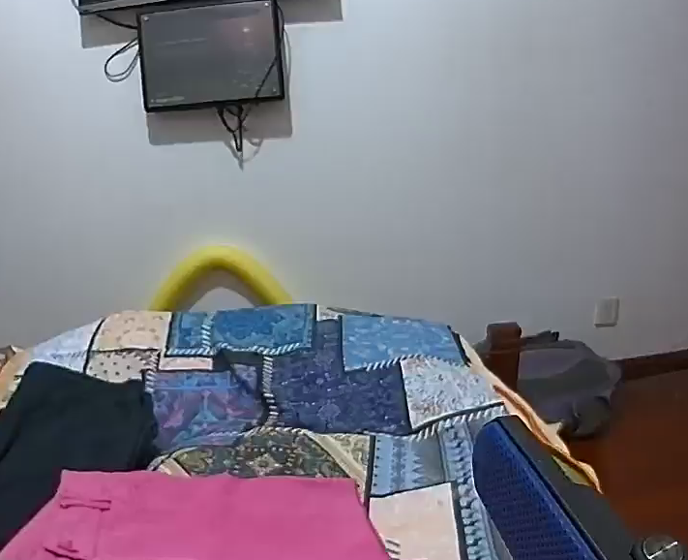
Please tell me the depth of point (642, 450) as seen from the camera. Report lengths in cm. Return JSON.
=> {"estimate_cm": 155.2}
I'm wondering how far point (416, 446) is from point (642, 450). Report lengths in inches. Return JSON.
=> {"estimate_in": 47.4}
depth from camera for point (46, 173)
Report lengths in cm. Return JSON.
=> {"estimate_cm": 163.4}
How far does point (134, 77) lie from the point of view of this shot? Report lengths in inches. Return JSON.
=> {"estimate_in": 62.4}
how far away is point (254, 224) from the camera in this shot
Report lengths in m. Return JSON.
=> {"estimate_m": 1.727}
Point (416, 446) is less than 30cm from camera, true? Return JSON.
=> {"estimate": false}
